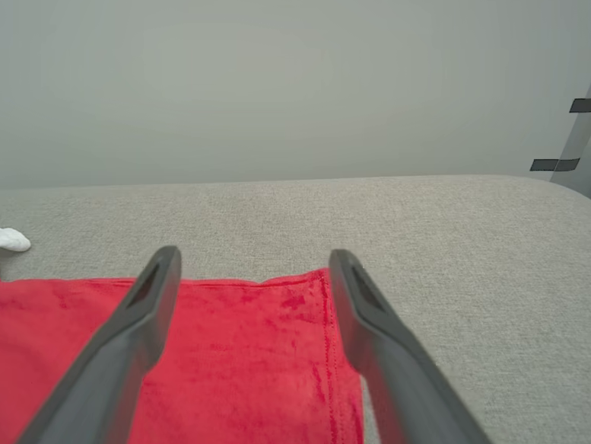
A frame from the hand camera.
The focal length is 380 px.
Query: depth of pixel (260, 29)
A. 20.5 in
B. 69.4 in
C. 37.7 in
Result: A
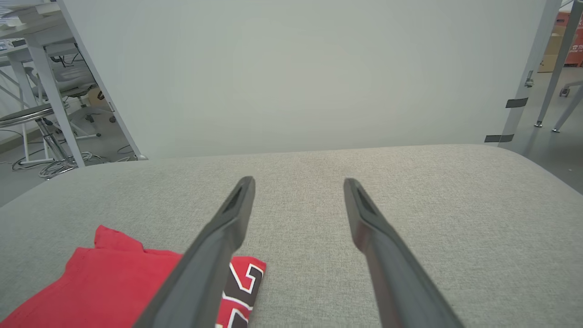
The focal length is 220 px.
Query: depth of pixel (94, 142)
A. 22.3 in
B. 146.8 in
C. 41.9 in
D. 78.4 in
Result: D
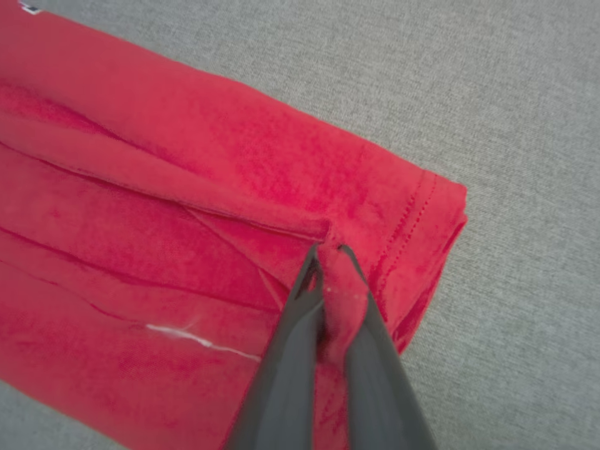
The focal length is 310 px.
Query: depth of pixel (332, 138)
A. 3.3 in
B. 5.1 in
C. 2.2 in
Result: B
